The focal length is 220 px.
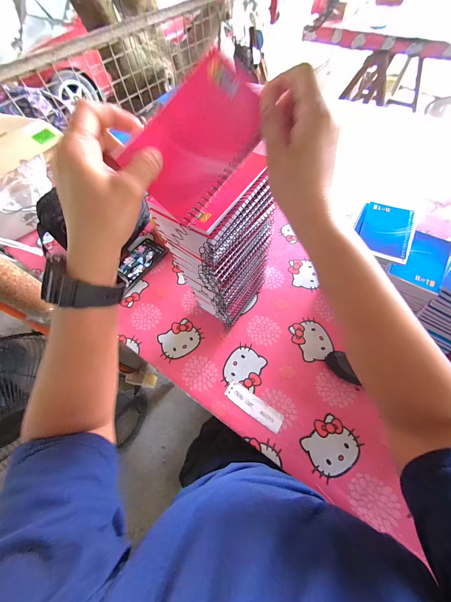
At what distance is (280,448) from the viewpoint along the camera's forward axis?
352 millimetres

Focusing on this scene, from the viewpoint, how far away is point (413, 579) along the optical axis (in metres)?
0.162

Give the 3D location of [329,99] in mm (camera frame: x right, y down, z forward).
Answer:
(759, -1463, 1581)

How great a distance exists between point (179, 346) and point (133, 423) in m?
0.928

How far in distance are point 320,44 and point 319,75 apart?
0.251 m

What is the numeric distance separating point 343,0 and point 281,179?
2232 mm

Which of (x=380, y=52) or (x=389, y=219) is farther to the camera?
(x=380, y=52)

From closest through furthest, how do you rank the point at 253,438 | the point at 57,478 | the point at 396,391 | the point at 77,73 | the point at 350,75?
the point at 57,478 < the point at 396,391 < the point at 253,438 < the point at 77,73 < the point at 350,75

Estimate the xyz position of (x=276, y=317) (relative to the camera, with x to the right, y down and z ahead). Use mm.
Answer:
(107, 35, 458)

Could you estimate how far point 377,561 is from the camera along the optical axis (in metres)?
0.175

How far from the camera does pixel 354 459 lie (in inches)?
13.28

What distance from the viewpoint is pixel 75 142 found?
15.3 cm

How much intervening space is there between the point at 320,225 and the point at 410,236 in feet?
1.097

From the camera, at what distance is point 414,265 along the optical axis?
42.3cm

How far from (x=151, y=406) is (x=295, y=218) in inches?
48.31

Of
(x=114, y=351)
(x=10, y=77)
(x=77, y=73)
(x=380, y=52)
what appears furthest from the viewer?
(x=380, y=52)

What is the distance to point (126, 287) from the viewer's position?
1.659ft

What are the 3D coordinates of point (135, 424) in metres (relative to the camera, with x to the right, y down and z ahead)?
(-0.456, 0.629, 1.104)

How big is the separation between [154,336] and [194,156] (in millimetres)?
347

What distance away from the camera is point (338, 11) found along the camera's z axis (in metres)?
1.390

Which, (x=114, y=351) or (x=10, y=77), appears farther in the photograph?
(x=10, y=77)

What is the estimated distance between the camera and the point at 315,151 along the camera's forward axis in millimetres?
164

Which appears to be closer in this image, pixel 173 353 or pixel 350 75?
pixel 173 353
